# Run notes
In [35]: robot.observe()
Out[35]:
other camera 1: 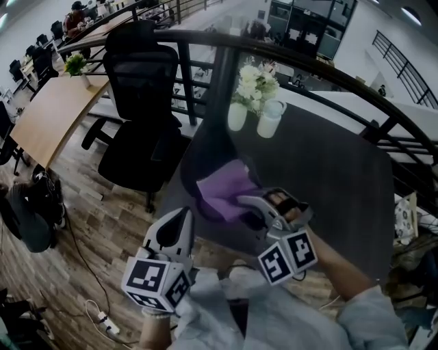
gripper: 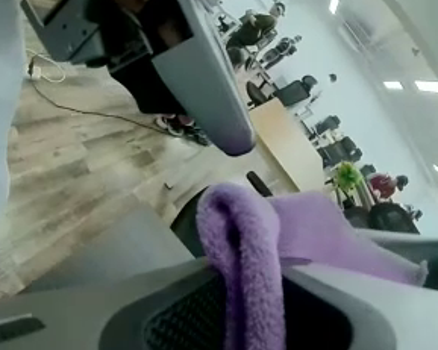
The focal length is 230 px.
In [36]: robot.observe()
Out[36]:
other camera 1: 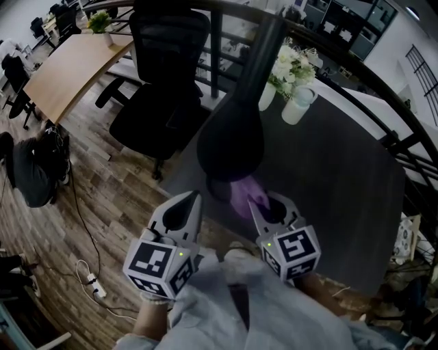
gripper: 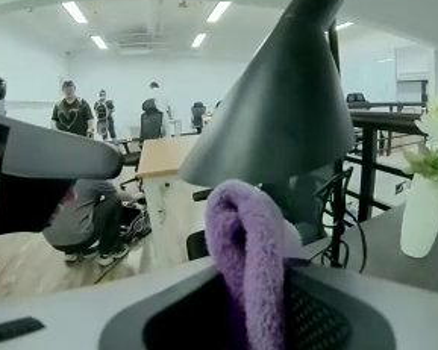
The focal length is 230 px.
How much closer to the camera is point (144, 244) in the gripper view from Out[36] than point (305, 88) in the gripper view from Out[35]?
88.9 cm.
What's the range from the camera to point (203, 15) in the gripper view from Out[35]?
10.9 cm.
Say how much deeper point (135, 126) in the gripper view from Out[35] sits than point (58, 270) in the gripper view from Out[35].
133.3 cm.
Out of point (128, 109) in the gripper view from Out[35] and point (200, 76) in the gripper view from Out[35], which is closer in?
Point (200, 76) in the gripper view from Out[35].
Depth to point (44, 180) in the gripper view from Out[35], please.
98.4 cm.
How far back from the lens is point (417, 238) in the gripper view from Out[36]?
35.1 cm.
